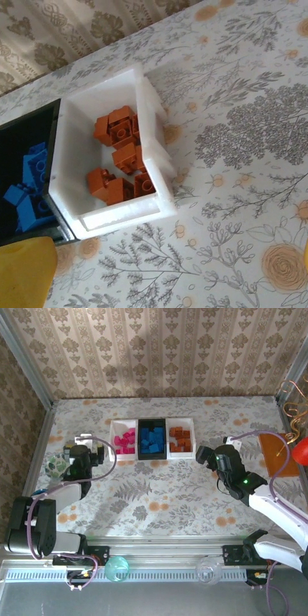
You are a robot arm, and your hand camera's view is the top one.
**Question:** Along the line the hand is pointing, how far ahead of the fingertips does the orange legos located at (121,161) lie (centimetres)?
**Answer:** About 20.1 centimetres.

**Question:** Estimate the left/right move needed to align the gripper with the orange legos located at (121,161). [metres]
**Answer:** Left 0.067 metres.

